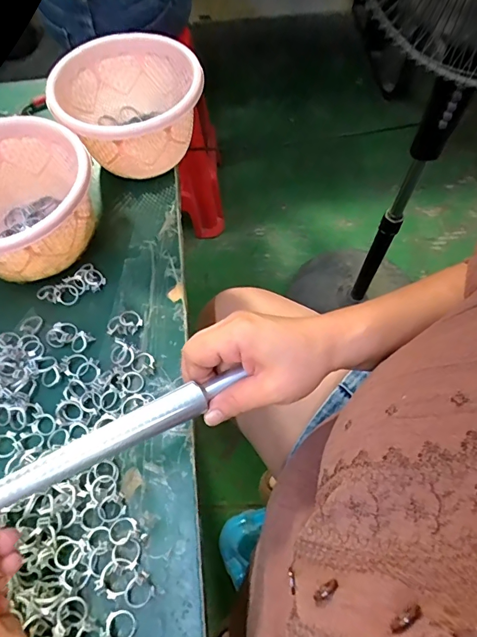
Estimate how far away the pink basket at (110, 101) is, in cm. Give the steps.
Edge pixels: (45, 93), (202, 93)
Actual span ≈ 16.3 cm
Apparent span = 202 - 45 = 157 px
Focal length ≈ 410 px
Distance = focal length * actual span / apparent span = 410 * 16.3 / 157 = 42.6 cm
